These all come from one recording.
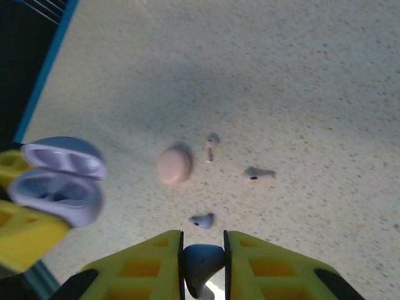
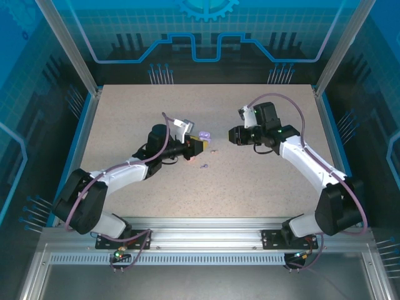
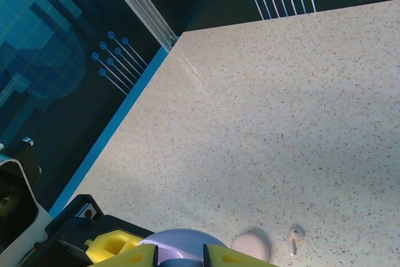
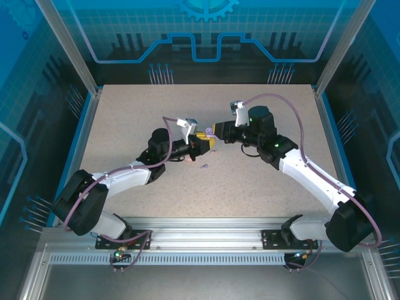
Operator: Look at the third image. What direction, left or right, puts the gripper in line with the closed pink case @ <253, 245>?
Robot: right
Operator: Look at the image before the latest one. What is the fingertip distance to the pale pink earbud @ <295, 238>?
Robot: approx. 0.271 m
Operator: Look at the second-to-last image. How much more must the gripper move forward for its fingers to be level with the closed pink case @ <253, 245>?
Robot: approx. 0.181 m
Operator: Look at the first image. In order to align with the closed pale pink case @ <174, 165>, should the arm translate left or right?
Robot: left
